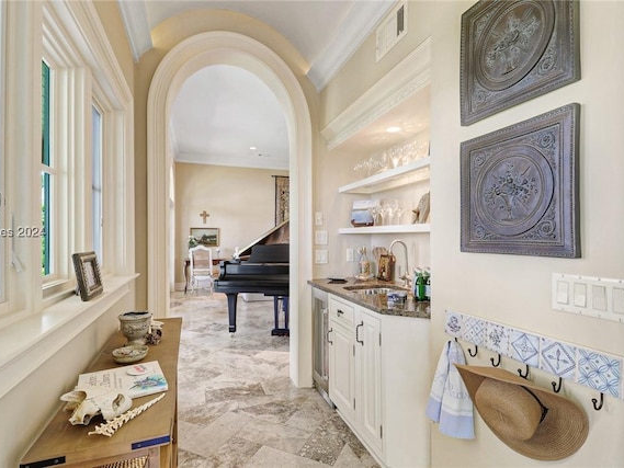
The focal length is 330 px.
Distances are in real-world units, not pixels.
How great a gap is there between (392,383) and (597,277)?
1.15 meters

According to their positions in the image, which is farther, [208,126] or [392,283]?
[208,126]

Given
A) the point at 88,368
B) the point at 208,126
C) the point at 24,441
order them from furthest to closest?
1. the point at 208,126
2. the point at 88,368
3. the point at 24,441

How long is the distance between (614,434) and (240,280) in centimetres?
401

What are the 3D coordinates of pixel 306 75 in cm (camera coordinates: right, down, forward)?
(-5, -149, 305)

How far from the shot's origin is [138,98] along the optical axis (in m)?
2.47

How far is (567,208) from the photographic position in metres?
1.01

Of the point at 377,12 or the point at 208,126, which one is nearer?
the point at 377,12

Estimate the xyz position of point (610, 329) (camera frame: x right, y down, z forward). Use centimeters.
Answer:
(85, 27, 93)

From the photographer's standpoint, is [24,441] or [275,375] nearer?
[24,441]

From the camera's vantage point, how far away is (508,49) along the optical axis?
122 cm

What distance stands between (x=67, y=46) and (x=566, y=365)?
2246mm

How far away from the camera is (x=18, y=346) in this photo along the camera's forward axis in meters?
0.77

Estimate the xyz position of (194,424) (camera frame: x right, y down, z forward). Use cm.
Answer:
(-85, 138, 234)

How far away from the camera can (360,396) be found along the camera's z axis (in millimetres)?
2080

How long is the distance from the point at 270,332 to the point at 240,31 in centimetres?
360

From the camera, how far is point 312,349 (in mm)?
2939

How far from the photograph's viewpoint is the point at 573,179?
0.99 meters

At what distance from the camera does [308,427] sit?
2.31m

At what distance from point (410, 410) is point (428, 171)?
1488 millimetres

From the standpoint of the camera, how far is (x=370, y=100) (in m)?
2.28

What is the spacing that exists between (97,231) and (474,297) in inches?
85.7

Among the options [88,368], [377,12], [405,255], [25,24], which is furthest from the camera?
[405,255]
